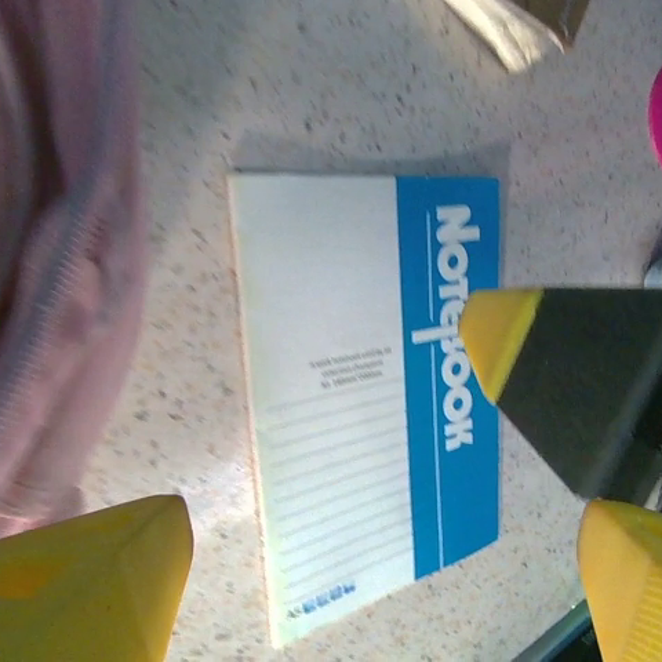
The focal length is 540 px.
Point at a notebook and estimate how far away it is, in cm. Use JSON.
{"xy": [337, 402], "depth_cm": 23.7}
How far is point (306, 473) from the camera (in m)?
0.232
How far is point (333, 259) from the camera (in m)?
0.227
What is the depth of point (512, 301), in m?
0.153
